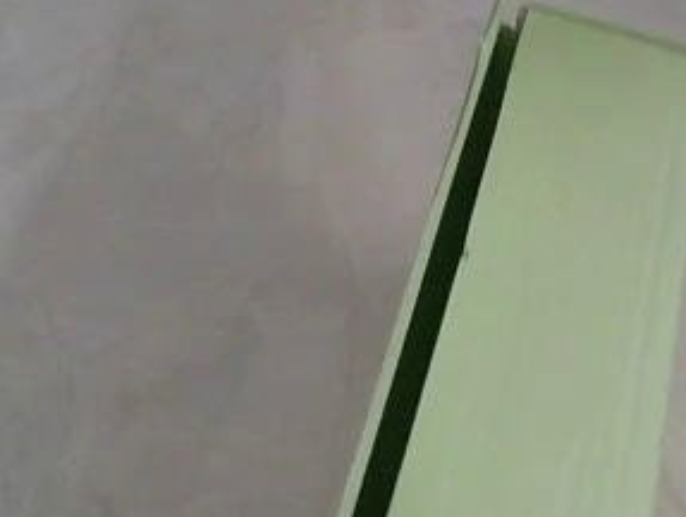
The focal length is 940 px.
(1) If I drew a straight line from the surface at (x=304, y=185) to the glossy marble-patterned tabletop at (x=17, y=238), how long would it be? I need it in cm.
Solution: Estimated: 8.8 cm.
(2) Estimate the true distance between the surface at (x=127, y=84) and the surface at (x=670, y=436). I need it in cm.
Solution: 20.9 cm
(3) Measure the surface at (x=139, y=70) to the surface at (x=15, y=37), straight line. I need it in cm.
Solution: Close to 4.6 cm.
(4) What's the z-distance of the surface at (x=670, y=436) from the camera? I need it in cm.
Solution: It's about 25.6 cm away.
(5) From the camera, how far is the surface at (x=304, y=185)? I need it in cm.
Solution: Looks like 30.5 cm.
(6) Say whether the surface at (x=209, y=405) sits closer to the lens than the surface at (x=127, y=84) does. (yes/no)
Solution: Yes
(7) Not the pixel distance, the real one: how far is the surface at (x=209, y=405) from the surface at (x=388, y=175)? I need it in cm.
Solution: About 9.8 cm, straight-line.
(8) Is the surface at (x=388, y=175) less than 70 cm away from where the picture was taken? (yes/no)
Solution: Yes
